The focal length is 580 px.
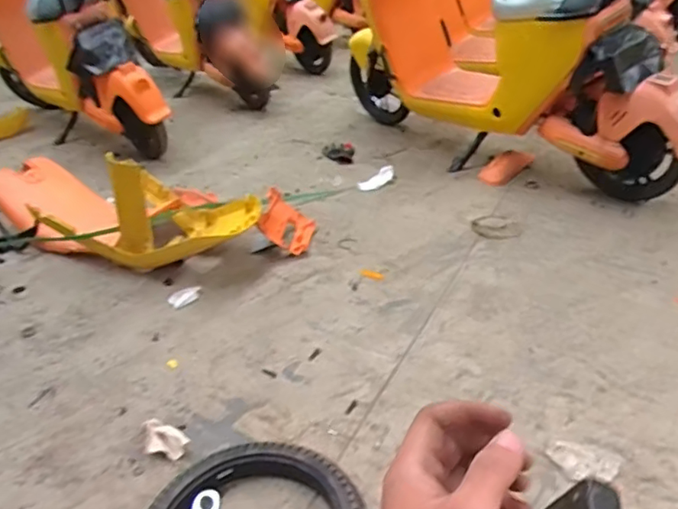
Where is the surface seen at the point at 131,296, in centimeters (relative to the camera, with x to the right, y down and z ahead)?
(-55.1, 11.3, 152.2)

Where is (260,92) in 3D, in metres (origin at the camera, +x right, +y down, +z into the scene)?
(-0.363, -0.749, 2.691)

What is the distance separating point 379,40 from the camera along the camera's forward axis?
2.219m

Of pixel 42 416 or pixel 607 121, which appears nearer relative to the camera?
pixel 42 416

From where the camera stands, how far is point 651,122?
1.682 m

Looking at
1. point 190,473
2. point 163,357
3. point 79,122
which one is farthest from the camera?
point 79,122

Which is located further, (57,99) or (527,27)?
(57,99)

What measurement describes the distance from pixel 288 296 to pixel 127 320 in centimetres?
41.2

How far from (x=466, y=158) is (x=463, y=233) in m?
0.489

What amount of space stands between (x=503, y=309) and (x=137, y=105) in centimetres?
143.4

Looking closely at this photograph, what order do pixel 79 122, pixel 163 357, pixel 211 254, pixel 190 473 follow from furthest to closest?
pixel 79 122, pixel 211 254, pixel 163 357, pixel 190 473

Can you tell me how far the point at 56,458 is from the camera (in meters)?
1.081

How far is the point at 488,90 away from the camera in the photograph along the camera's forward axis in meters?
2.234

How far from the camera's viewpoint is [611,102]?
1701mm

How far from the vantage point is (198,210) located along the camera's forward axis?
5.729ft

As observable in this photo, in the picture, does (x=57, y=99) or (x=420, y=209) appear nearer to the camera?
(x=420, y=209)

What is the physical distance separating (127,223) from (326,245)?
573 mm

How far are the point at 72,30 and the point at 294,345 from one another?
146.3cm

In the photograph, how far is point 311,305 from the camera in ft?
4.888

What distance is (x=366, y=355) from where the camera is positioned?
1316 millimetres

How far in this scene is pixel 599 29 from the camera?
5.493 feet

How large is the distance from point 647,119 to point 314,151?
1.204 m

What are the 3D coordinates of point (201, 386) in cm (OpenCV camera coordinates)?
(-29.8, 28.5, 123.5)
